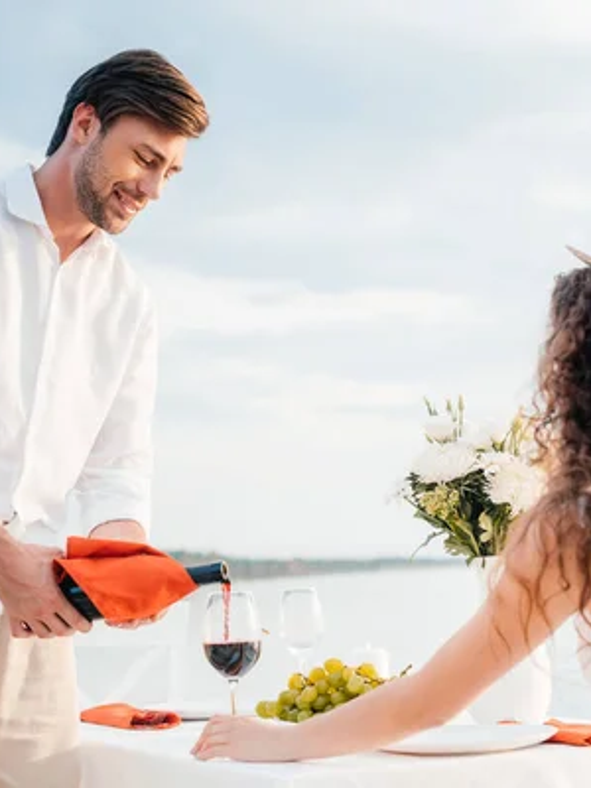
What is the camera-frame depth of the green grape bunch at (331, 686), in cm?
212.7
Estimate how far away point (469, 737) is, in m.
1.991
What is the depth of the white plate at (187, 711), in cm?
252.0
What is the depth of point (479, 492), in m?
2.553
